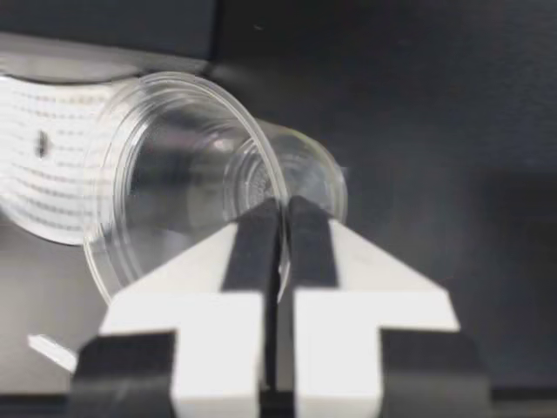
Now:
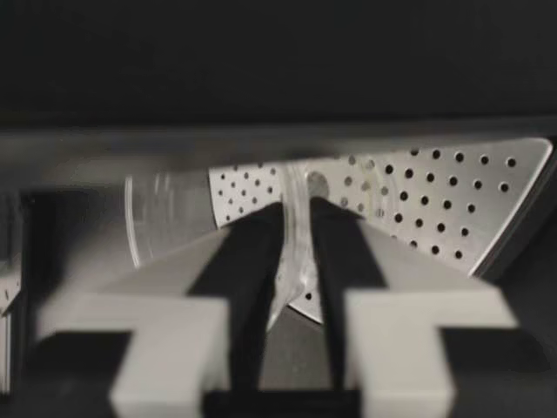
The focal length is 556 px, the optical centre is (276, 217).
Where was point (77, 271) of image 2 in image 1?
out of view
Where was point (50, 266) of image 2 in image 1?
out of view
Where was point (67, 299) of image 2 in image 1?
out of view
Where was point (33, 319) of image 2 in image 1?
out of view
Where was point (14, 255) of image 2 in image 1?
out of view
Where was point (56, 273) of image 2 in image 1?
out of view
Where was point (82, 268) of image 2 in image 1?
out of view
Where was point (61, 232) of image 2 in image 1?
out of view
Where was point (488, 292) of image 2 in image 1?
on the gripper
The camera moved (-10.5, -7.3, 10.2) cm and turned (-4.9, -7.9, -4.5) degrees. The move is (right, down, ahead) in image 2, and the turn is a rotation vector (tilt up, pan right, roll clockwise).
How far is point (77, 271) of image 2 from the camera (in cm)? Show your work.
Match in image 1: out of view, so can't triangulate
Estimated depth ≈ 50.6 cm
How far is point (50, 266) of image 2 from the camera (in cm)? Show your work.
Match in image 1: out of view, so can't triangulate
Estimated depth ≈ 55.6 cm
